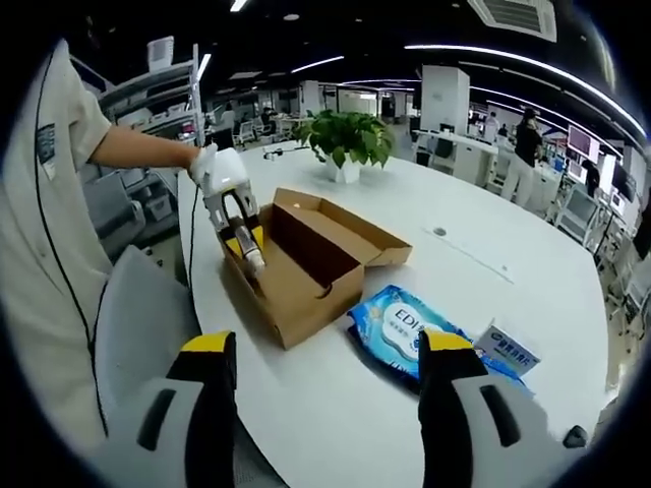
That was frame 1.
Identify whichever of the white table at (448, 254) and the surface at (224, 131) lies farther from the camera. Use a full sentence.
Comparing the surface at (224, 131) and the white table at (448, 254), the more distant object is the surface at (224, 131).
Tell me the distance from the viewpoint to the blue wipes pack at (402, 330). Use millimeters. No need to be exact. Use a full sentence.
The camera is separated from the blue wipes pack at (402, 330) by 266 mm.
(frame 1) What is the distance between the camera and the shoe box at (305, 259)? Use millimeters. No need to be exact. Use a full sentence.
Judging by eye, the shoe box at (305, 259) is 440 mm from the camera.
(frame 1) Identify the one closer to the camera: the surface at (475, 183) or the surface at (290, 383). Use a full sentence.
Of the surface at (475, 183) and the surface at (290, 383), nearest the camera position is the surface at (290, 383).
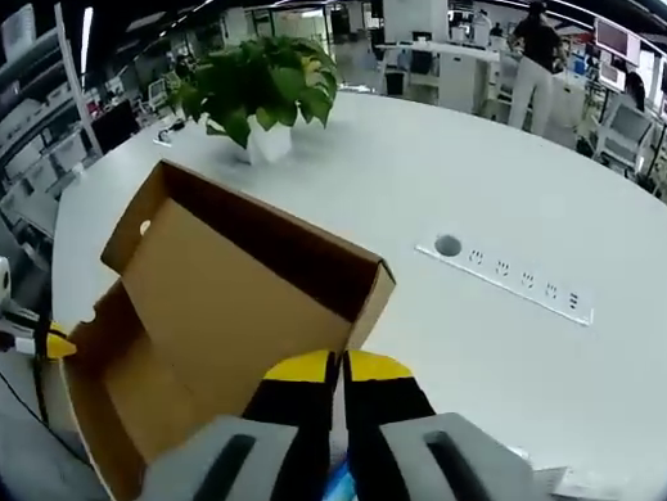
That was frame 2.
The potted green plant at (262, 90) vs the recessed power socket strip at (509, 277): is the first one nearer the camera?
no
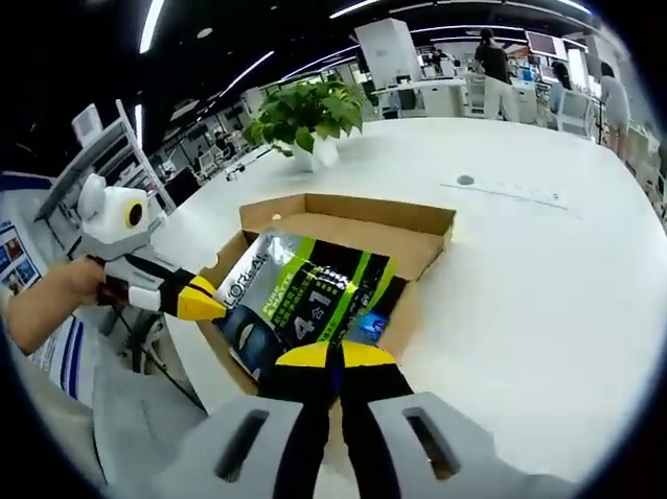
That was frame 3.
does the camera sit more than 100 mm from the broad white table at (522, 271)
yes
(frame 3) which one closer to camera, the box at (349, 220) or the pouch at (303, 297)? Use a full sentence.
Depth-wise, of the box at (349, 220) and the pouch at (303, 297), the nearer is the pouch.
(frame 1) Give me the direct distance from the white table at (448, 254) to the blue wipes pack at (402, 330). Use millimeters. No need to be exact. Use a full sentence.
In the real scene, the white table at (448, 254) and the blue wipes pack at (402, 330) are separated by 276 mm, point to point.
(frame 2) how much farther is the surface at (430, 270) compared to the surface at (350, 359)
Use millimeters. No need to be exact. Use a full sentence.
The surface at (430, 270) is farther from the camera than the surface at (350, 359) by 234 mm.
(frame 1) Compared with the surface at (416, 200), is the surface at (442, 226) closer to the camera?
yes
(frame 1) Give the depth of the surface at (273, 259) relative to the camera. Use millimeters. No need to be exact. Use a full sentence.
From where the picture was taken, the surface at (273, 259) is about 460 mm away.
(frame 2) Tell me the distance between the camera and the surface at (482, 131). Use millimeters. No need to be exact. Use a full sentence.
The surface at (482, 131) appears at a camera distance of 601 mm.
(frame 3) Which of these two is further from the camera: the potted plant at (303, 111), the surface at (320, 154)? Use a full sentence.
Of the potted plant at (303, 111) and the surface at (320, 154), the one with the larger depth is the surface at (320, 154).
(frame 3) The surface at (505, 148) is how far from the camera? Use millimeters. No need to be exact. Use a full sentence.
The z-distance from the camera to the surface at (505, 148) is 422 mm.
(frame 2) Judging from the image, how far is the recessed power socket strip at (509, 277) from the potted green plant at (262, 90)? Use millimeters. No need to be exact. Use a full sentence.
The distance of the recessed power socket strip at (509, 277) from the potted green plant at (262, 90) is about 515 mm.
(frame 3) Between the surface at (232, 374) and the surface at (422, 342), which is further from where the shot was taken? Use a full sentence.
Between the surface at (422, 342) and the surface at (232, 374), the object deeper in the scene is the surface at (422, 342).
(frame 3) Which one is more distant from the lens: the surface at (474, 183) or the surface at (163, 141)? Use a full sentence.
From the camera's viewpoint, the farther of the surface at (474, 183) and the surface at (163, 141) is the surface at (163, 141).
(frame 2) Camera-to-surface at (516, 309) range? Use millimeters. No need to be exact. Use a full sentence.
The surface at (516, 309) has a depth from the camera of 276 mm.
